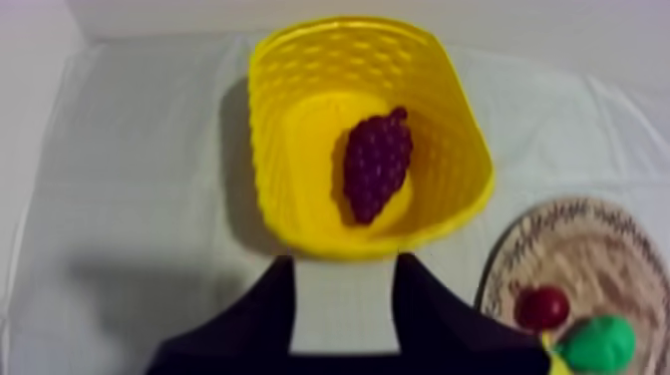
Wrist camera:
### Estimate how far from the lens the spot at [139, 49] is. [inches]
About 18.4 inches.

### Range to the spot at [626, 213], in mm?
About 407 millimetres.

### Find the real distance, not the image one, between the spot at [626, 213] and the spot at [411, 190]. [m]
About 0.310 metres.

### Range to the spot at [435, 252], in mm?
About 388 millimetres.

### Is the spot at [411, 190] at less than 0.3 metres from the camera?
No.

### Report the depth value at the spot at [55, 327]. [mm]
About 317 millimetres.

